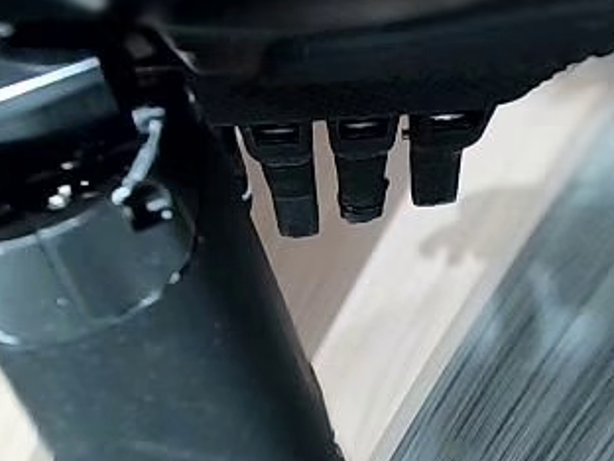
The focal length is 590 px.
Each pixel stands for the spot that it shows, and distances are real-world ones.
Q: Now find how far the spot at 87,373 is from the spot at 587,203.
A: 66.5cm
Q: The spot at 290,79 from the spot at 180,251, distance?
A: 2.1cm
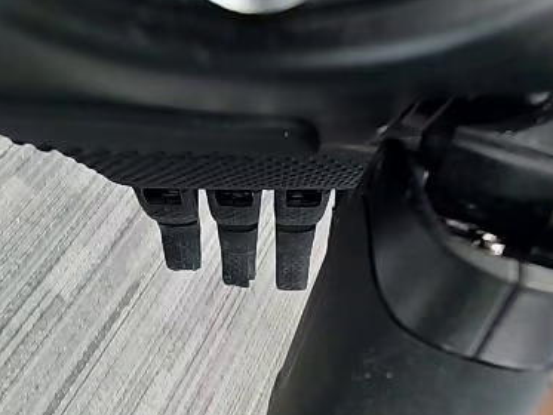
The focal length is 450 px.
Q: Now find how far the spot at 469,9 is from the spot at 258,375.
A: 71.8cm
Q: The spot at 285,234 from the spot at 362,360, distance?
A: 10.2cm
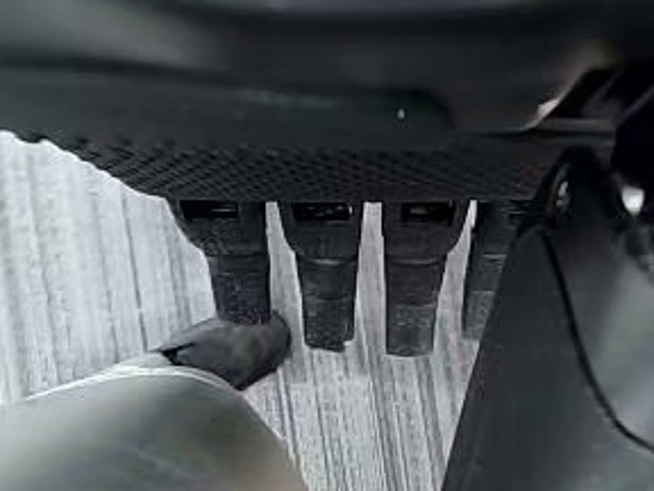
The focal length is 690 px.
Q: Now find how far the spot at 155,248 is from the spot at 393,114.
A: 56.5cm
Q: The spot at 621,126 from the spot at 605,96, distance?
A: 0.4cm
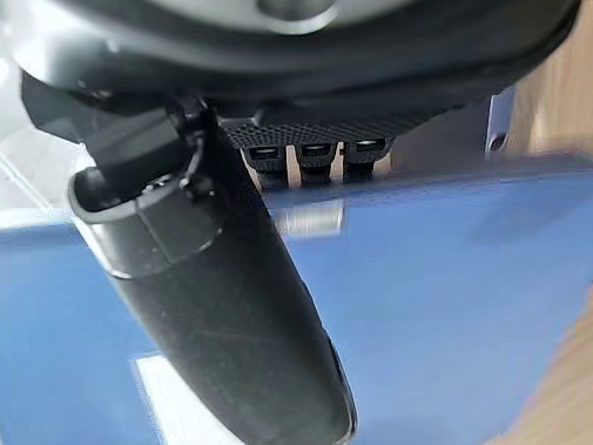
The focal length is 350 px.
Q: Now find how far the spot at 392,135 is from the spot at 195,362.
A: 6.4cm
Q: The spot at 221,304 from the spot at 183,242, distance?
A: 1.4cm
